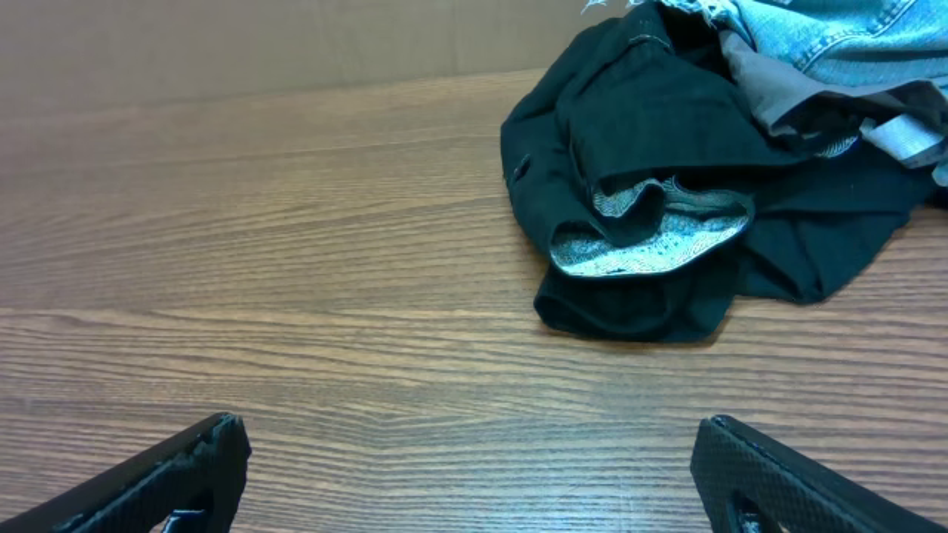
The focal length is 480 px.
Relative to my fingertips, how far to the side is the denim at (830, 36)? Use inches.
Maybe 8.8 in right.
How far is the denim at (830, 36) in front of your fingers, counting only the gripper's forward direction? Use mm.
It's 258 mm.
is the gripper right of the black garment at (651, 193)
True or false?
false
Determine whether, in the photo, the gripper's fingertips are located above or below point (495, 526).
The gripper's fingertips appear above point (495, 526) in the photo.
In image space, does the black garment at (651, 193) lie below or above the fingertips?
The black garment at (651, 193) appears above the fingertips in the image.
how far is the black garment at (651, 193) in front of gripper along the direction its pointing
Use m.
Around 0.185 m forward.
